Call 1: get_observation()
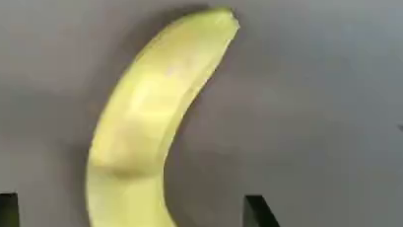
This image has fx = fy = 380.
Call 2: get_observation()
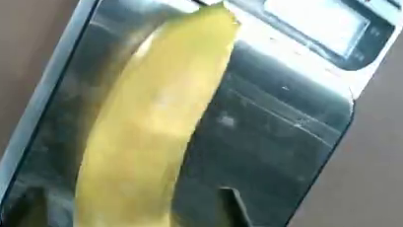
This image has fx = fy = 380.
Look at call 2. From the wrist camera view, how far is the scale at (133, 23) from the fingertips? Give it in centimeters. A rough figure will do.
8
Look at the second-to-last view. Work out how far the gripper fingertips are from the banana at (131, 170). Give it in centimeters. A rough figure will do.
4
